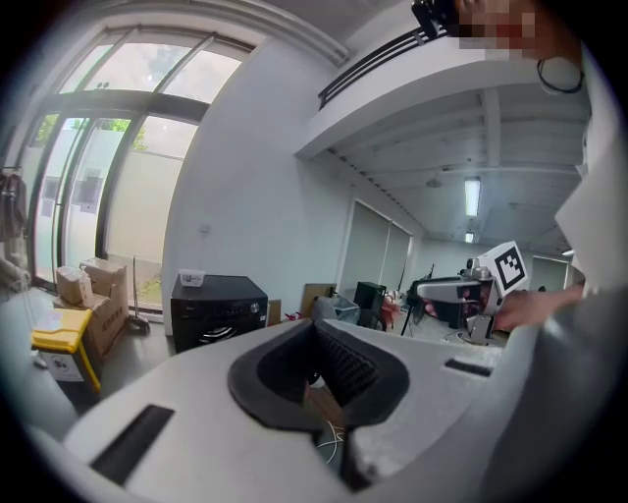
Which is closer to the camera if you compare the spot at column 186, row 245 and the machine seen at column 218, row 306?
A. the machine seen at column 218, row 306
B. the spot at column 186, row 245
A
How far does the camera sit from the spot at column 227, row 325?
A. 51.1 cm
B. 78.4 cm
B
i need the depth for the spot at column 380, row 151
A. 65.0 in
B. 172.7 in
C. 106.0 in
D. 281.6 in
A
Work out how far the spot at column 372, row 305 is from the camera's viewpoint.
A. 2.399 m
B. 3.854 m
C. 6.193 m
A
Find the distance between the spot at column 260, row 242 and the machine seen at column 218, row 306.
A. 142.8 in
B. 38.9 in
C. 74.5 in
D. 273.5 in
B
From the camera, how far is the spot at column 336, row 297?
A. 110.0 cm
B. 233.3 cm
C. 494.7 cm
B
